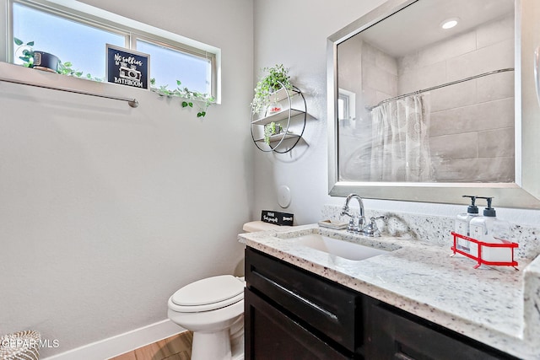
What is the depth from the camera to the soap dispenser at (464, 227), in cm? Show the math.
Edge pixels: (472, 195), (458, 249)
Physical span across the view ~ 18.0 cm
Apparent span = sqrt((472 - 458)**2 + (249 - 195)**2) = 56 px
Focal length ~ 250 px
Distance from the camera = focal length * physical span / apparent span = 250 * 18.0 / 56 = 80.4 cm
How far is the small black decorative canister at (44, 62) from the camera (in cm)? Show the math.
Edge pixels: (32, 57), (60, 62)
Physical span across the view ~ 15.4 cm
Apparent span = sqrt((60 - 32)**2 + (62 - 57)**2) = 28 px
Distance from the camera = focal length * physical span / apparent span = 250 * 15.4 / 28 = 137.5 cm
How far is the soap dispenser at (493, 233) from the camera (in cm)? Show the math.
Edge pixels: (490, 197), (490, 261)
Physical span across the view ~ 19.0 cm
Apparent span = 261 - 197 = 64 px
Distance from the camera = focal length * physical span / apparent span = 250 * 19.0 / 64 = 74.2 cm
